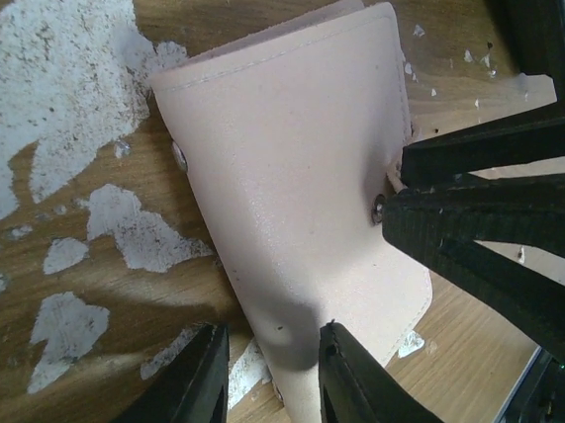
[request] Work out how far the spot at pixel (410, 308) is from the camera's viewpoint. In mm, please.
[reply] 136 millimeters.
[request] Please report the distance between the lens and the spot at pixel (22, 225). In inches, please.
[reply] 2.5 inches.
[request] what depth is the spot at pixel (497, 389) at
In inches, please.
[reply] 11.7 inches.
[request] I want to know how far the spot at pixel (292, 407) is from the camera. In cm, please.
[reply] 10.4 centimeters.
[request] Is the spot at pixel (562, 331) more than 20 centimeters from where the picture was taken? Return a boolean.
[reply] False
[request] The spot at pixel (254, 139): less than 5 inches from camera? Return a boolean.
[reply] True
